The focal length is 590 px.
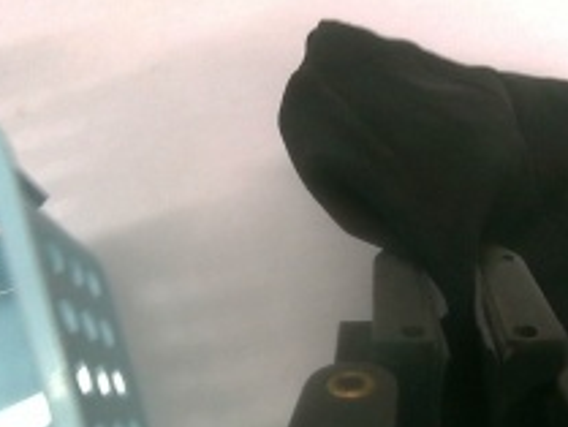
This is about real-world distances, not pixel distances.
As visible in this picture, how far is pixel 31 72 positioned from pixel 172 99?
0.159 feet

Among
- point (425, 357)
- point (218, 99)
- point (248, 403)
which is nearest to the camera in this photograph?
point (425, 357)

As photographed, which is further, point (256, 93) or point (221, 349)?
point (256, 93)

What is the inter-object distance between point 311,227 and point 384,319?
124 millimetres

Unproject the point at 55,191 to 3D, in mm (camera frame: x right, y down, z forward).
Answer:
(-74, -7, 212)

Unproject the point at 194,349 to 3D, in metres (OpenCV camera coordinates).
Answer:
(-0.028, 0.044, 0.196)

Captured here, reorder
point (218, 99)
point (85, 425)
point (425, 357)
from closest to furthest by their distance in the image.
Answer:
point (425, 357)
point (85, 425)
point (218, 99)

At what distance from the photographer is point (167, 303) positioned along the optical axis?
0.658 ft

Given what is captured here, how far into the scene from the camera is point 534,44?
22.8 cm

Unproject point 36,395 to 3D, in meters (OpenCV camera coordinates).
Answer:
(-0.075, 0.056, 0.191)

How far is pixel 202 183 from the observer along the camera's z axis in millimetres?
213

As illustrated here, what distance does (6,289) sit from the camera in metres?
0.20

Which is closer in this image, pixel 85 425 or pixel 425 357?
pixel 425 357

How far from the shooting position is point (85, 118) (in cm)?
22.0

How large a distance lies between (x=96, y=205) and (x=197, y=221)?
0.109 ft

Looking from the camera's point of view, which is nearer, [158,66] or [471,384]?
[471,384]

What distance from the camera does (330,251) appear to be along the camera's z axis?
0.672 ft

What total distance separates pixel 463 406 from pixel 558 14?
8.01 inches

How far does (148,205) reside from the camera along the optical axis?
210 mm

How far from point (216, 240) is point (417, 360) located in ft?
0.45

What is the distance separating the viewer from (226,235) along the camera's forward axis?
20.7cm

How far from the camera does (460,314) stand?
9.2cm

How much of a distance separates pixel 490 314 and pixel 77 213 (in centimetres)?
16.0
